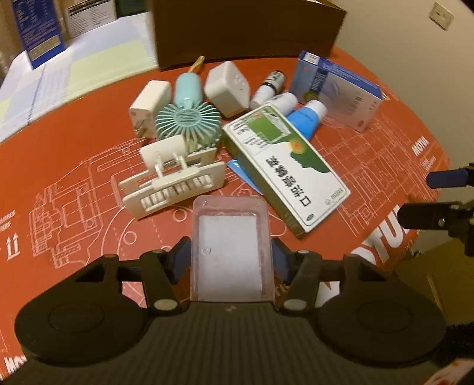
The true width of the green-and-white medicine box at <284, 168> is 5.9 centimetres.
Of the red mat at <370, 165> and the green-and-white medicine box at <284, 168>, the camera is farther from the red mat.
Relative to the camera, the brown cardboard box at <248, 26> sits at a depth of 26.4 centimetres.
Measured from the camera, the white hair clip is 15.0 centimetres away.
